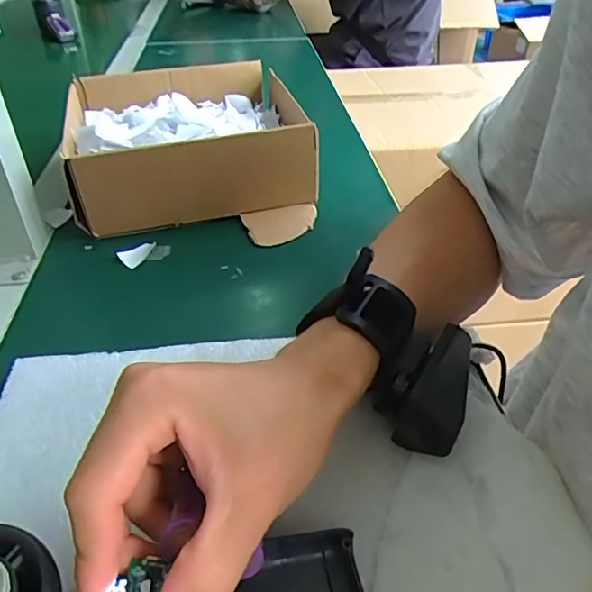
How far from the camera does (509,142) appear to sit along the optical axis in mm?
299

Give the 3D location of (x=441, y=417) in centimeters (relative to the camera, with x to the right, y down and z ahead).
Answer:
(6.8, 5.7, 25.3)

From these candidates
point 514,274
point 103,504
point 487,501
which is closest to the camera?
point 103,504

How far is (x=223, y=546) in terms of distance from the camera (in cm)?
17.3

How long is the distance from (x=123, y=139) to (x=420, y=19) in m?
1.08

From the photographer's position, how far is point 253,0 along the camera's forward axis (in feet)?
3.90

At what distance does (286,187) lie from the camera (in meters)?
0.46

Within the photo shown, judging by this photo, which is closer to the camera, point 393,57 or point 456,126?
point 456,126

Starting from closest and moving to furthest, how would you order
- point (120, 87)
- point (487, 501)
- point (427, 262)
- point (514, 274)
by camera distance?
point (487, 501) → point (427, 262) → point (514, 274) → point (120, 87)

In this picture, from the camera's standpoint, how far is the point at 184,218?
45.3 cm

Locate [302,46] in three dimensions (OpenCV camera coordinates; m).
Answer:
(0.012, -0.472, 1.026)

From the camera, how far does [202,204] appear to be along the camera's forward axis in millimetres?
449

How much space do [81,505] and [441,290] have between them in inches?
8.43

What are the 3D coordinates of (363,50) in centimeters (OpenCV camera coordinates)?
(16.4, -59.7, 132.0)

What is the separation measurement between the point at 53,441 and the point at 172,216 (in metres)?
0.22

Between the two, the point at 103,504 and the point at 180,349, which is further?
the point at 180,349

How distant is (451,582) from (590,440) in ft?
0.28

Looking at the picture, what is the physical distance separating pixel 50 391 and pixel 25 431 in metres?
0.03

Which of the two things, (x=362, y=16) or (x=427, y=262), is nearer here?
(x=427, y=262)

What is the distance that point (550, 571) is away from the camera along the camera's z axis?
222mm

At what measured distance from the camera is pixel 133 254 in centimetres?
42.0

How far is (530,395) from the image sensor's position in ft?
1.14

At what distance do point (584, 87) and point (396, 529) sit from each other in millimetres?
211
